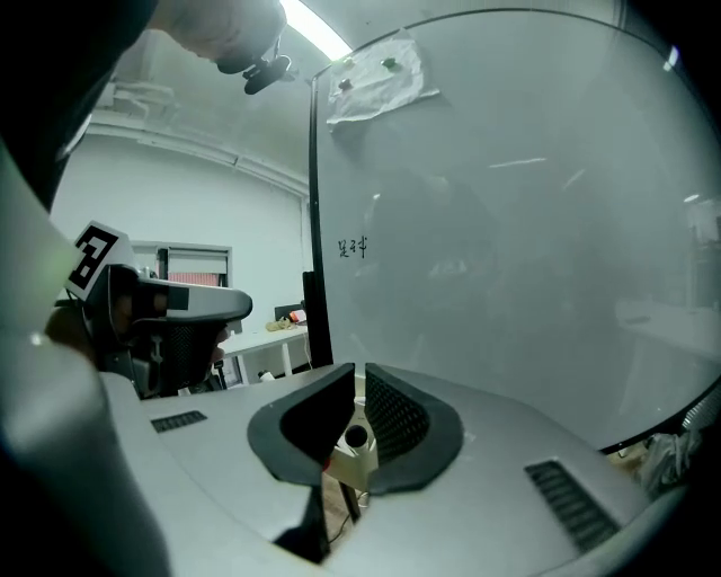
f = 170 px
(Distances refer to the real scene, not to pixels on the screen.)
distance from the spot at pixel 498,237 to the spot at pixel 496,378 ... 15.3 cm
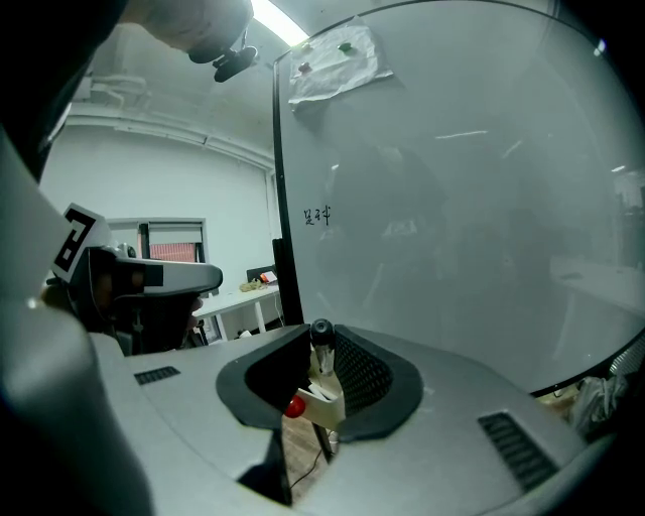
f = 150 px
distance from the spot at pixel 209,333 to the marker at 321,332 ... 269.8 cm
